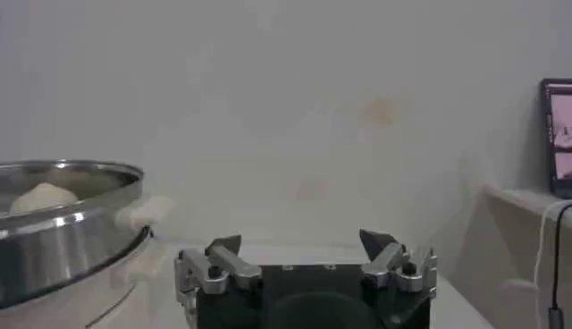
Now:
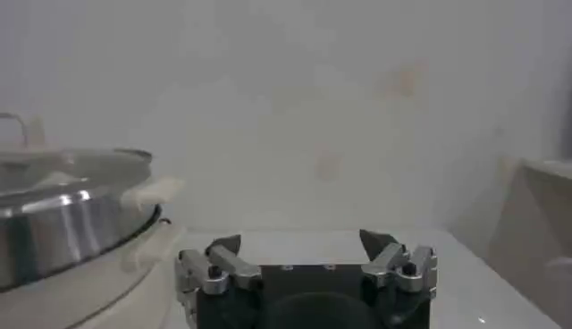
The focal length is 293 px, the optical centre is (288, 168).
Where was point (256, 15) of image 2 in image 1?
[248, 36]
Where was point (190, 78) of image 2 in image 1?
[180, 91]
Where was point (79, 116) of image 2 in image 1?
[62, 120]
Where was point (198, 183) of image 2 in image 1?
[181, 194]
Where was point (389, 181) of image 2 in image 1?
[366, 200]
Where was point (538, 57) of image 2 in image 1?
[502, 96]
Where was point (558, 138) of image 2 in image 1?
[516, 169]
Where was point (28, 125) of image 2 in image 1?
[4, 126]
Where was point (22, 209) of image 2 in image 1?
[17, 232]
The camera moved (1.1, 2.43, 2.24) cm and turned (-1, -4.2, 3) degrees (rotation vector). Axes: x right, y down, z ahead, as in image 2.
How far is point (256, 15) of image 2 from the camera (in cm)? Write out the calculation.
Match in image 1: (248, 36)
Lens distortion: small
With the camera's turn undone = (248, 36) rotated by (1, 4.2, -3) degrees = (262, 33)
Shift in y = 33 − 15 = 18 px
Pixels from centre = 33 − 168 = -135 px
Depth = (focal length × move down − pixels from centre × move ahead) / shift = (293 × 2.43 − (-135) × 2.24) / 18 = (711.99 − (-302.4)) / 18 = 1014.39 / 18 = 56.4 cm
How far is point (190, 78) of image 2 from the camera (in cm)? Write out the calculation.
Match in image 1: (180, 91)
Lens distortion: small
With the camera's turn undone = (180, 91) rotated by (1, 4.2, -3) degrees = (199, 93)
Shift in y = 93 − 78 = 15 px
Pixels from centre = 93 − 168 = -75 px
Depth = (focal length × move down − pixels from centre × move ahead) / shift = (293 × 2.43 − (-75) × 2.24) / 15 = (711.99 − (-168)) / 15 = 879.99 / 15 = 58.7 cm
